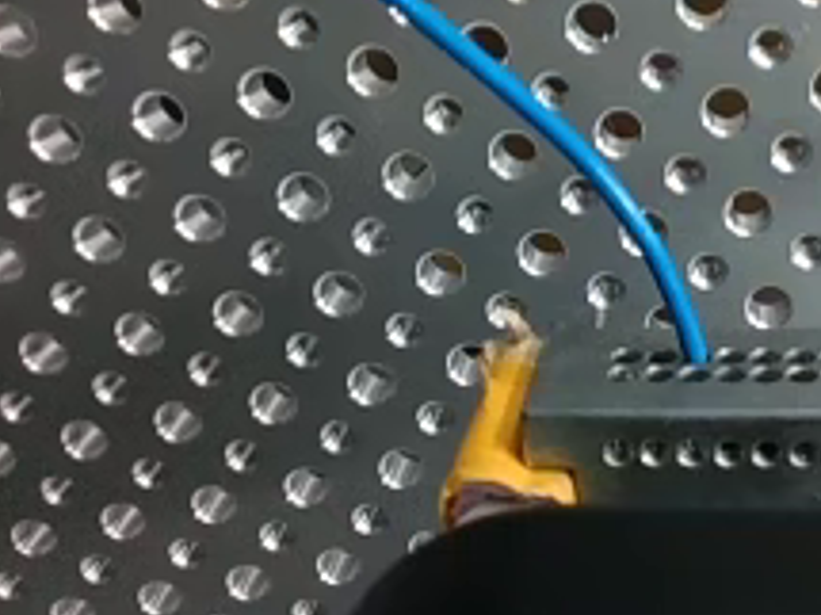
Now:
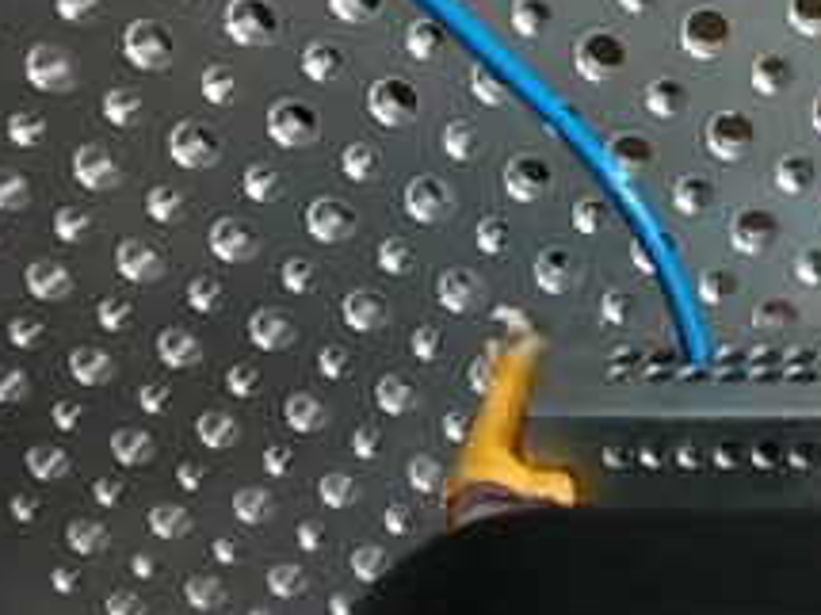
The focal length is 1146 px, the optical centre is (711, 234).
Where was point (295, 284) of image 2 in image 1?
[263, 267]
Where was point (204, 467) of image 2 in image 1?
[160, 464]
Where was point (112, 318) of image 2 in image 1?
[66, 300]
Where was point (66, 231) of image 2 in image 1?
[18, 208]
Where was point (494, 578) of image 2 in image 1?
on the gripper
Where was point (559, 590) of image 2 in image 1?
on the gripper
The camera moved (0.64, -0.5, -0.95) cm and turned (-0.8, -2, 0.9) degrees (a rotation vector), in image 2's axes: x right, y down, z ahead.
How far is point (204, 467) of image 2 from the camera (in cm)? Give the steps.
Same point in image 1: (160, 464)
Lens distortion: small
Corrected for the turn = (160, 464) rotated by (0.8, 2, -0.9) degrees = (213, 452)
Shift in y = 452 - 467 = -15 px
Pixels from centre = 452 - 234 = 218 px
Depth = (focal length * move down - pixels from centre * move ahead) / shift = (1146 * (-0.5) - 218 * (-0.95)) / (-15) = (-573 - (-207.1)) / (-15) = -365.9 / (-15) = 24.4 cm
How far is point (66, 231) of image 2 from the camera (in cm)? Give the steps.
Same point in image 1: (18, 208)
Lens distortion: small
Corrected for the turn = (18, 208) rotated by (0.8, 2, -0.9) degrees = (71, 203)
Shift in y = 203 - 231 = -28 px
Pixels from centre = 203 - 234 = -31 px
Depth = (focal length * move down - pixels from centre * move ahead) / shift = (1146 * (-0.5) - (-31) * (-0.95)) / (-28) = (-573 - 29.45) / (-28) = -602.45 / (-28) = 21.5 cm
